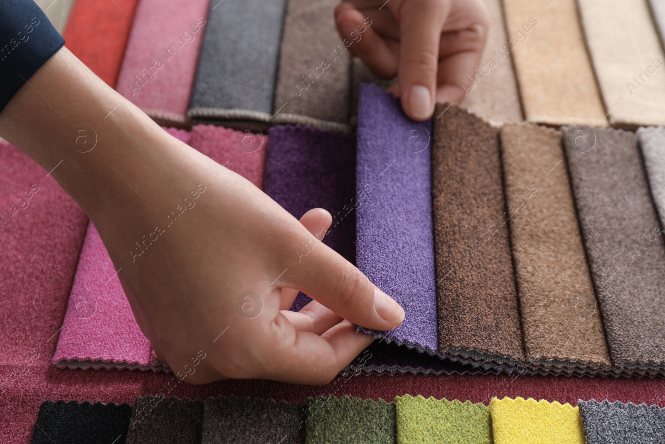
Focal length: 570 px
In the comparison between the fabric swatch near (395,214) and the spot at (278,234), the closer to the camera is the spot at (278,234).
The distance of the brown fabric swatch near (471,239) from the fabric swatch near (395,214) is about 37 mm.
The straight-line distance between the spot at (278,234) and the tan fabric swatch near (548,249) is 132 mm.
The camera is separated from the brown fabric swatch near (471,239) by 263 mm.
In this image, the depth of the tan fabric swatch near (548,249) is roughly 266 mm.
